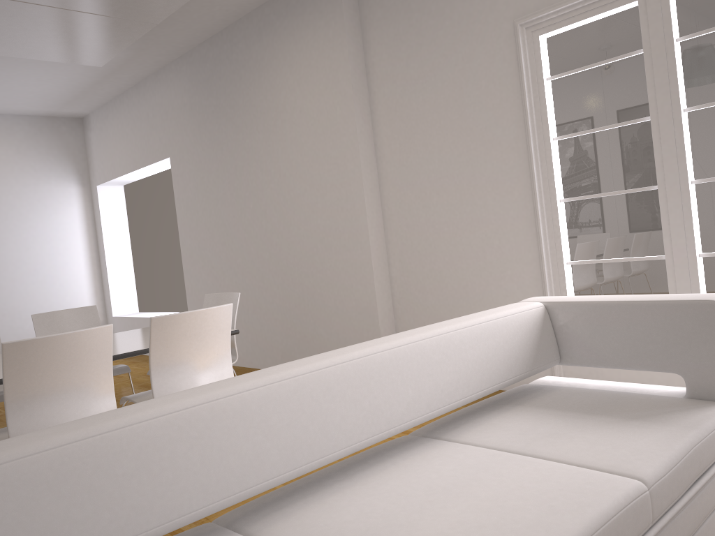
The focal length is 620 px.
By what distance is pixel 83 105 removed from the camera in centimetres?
851

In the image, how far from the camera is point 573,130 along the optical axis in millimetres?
3945

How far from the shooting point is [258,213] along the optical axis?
6154 mm

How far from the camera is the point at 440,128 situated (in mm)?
4653

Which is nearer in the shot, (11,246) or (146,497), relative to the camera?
(146,497)

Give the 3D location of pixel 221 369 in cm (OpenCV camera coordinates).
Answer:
(-74, 63, 339)

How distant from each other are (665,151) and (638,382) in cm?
138

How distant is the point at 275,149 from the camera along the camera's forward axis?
5856 mm

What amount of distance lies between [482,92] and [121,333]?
309cm

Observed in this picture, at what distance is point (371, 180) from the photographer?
5.12 m

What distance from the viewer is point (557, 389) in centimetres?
240

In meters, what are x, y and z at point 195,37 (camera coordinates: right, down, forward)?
(-1.69, -2.27, 6.44)

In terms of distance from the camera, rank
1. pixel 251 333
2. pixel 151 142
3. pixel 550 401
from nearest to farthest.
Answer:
pixel 550 401 → pixel 251 333 → pixel 151 142

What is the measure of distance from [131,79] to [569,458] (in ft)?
24.0

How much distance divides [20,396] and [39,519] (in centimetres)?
178

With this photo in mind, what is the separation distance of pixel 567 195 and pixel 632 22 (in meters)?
1.08

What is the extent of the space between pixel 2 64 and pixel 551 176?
5.85 metres

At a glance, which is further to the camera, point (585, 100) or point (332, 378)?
point (585, 100)

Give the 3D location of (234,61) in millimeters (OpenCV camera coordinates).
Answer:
(-1227, -1944, 6201)

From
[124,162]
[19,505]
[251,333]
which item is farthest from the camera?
[124,162]

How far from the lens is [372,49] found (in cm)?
507

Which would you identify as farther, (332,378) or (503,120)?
(503,120)

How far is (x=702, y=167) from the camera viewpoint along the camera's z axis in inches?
135
